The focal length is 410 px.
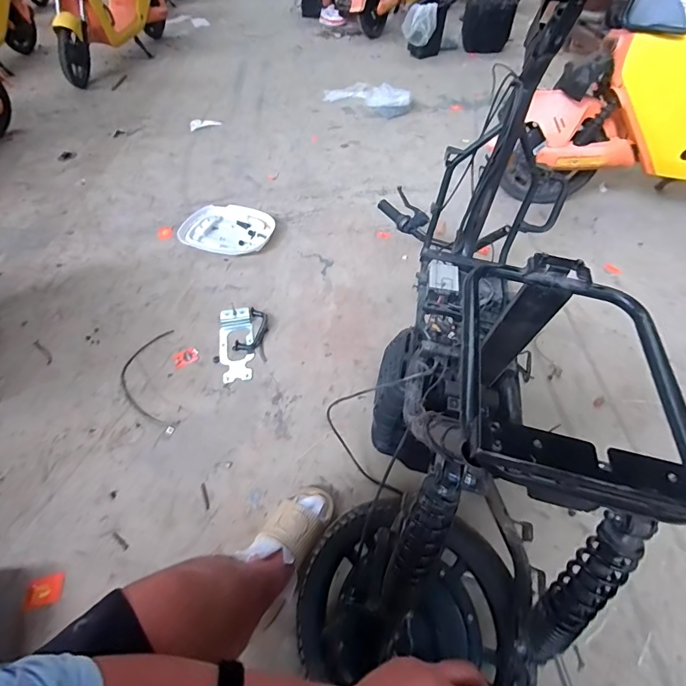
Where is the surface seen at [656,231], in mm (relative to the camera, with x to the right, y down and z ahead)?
(1178, -430, 1532)

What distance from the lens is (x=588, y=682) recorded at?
80.2cm

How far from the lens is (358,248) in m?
1.507

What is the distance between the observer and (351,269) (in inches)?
56.86

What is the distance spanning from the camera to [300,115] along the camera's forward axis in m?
2.205

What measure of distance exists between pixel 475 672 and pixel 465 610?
12.97 inches

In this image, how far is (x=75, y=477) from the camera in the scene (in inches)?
39.08

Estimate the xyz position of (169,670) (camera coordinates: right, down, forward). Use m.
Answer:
(-0.140, 0.258, 0.354)

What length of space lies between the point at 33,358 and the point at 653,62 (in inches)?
83.12

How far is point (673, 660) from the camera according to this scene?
812mm

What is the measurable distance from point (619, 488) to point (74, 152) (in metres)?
2.522

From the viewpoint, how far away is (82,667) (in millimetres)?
327

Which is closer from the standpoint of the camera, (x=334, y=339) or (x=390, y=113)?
(x=334, y=339)

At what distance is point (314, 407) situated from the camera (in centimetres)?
111.0

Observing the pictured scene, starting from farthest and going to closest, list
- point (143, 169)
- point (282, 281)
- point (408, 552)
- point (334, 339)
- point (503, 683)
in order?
point (143, 169)
point (282, 281)
point (334, 339)
point (503, 683)
point (408, 552)

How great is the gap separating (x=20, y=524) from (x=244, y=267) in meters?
0.920

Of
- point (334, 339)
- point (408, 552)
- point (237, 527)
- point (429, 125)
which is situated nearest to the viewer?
point (408, 552)

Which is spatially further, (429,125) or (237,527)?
(429,125)

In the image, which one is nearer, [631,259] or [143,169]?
[631,259]

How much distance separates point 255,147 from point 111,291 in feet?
3.649

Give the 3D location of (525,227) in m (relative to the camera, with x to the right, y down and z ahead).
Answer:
(0.457, -0.298, 1.009)

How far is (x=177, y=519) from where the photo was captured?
3.102 feet

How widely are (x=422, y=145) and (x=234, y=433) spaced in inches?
66.32
